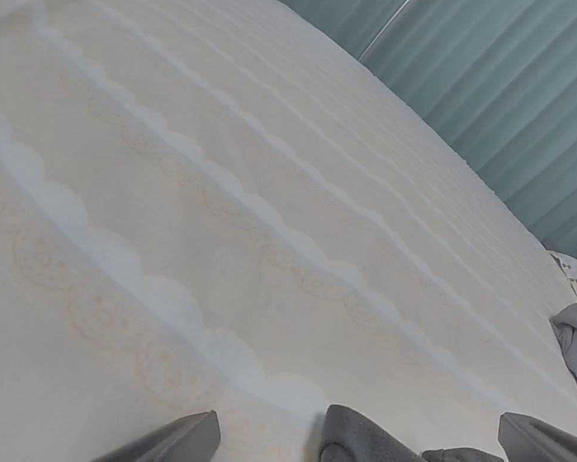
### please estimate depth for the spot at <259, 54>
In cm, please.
36.4

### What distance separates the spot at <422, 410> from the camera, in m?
0.123

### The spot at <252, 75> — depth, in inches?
11.7

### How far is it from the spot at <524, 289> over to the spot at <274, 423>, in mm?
463

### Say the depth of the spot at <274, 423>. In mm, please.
91

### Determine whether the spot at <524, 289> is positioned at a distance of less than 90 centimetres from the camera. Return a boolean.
true

